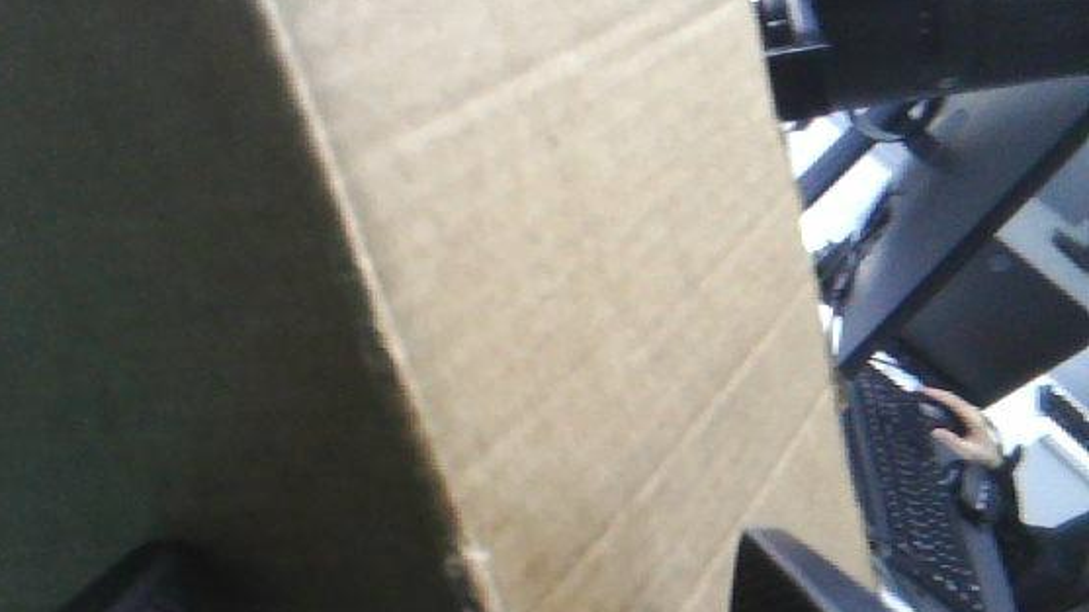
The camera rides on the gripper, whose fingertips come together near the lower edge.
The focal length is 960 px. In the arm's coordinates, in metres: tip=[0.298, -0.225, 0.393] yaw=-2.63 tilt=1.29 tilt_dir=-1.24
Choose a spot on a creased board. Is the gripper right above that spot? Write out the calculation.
Creased board: at (581, 319)
Going straight down, the gripper lands at: (467, 604)
Offset right in the picture ≈ -0.001 m
Offset up in the picture ≈ 0.023 m
Picture right, in the arm's axes = (cos(yaw), sin(yaw)) = (cos(-2.63), sin(-2.63)) = (-0.872, -0.490)
Picture up, in the arm's axes = (-sin(yaw), cos(yaw)) = (0.490, -0.872)
Move = offset right · picture right + offset up · picture up = -0.001 · (-0.872, -0.490) + 0.023 · (0.490, -0.872) = (0.012, -0.020) m
New position = tip + move = (0.298, -0.225) + (0.012, -0.020) = (0.310, -0.245) m
Distance to move = √(0.012² + (-0.020)²) = 0.023 m
Lined up (within 0.02 m)? 0.023 ≥ 0.02, so no
